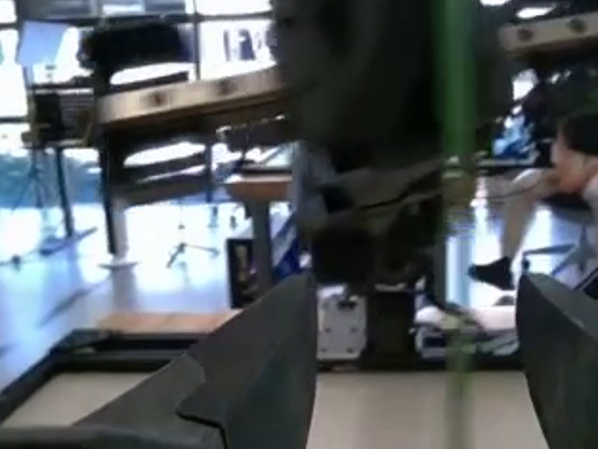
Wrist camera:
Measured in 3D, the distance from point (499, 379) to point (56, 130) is 3852 millimeters.
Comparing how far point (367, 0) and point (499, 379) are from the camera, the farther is point (499, 379).
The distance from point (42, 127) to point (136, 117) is 4140 millimeters.
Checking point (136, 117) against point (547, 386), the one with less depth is point (547, 386).
